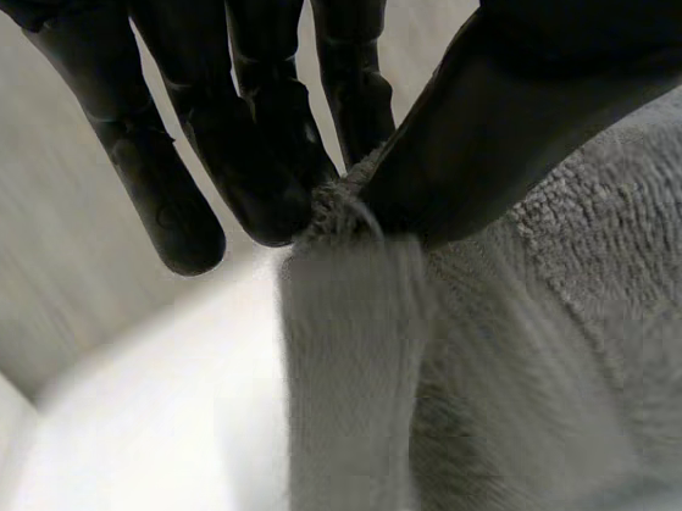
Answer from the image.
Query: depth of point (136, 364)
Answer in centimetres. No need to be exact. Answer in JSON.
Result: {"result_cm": 53}
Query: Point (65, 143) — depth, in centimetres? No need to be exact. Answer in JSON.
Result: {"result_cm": 53}
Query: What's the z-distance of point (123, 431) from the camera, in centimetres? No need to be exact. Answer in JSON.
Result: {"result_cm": 41}
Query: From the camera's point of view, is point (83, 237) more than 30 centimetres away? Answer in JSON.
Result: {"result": true}
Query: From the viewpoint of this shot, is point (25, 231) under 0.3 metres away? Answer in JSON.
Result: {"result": false}
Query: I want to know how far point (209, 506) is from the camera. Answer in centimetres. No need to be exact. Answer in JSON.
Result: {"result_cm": 28}
